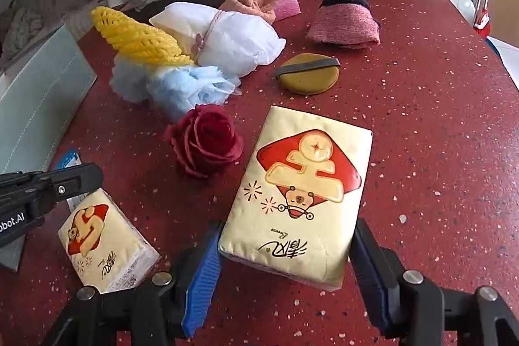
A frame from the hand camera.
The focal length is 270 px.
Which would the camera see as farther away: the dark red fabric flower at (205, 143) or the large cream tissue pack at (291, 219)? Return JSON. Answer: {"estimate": "dark red fabric flower"}
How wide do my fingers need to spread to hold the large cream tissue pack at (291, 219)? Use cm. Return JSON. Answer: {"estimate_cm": 4.9}
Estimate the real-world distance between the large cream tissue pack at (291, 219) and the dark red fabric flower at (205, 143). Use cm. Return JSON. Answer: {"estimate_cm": 8.2}
